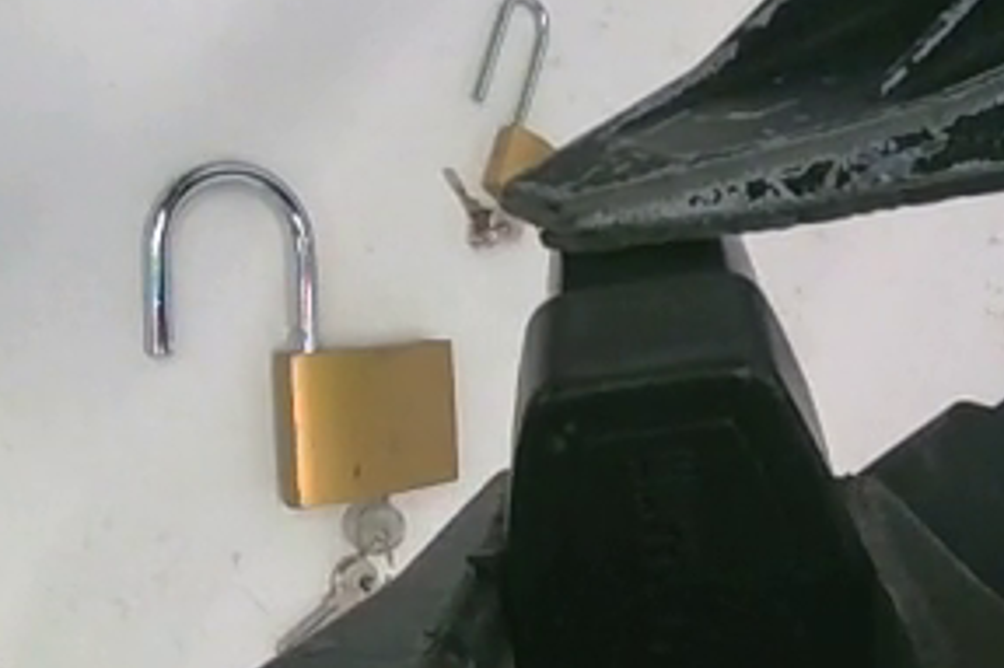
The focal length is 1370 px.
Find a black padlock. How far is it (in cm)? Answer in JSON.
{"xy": [683, 564], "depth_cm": 11.3}
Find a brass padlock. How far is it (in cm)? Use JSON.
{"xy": [365, 414], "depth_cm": 44.9}
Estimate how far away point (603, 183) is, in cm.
12.7
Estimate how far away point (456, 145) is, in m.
0.499
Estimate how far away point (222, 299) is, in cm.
42.5
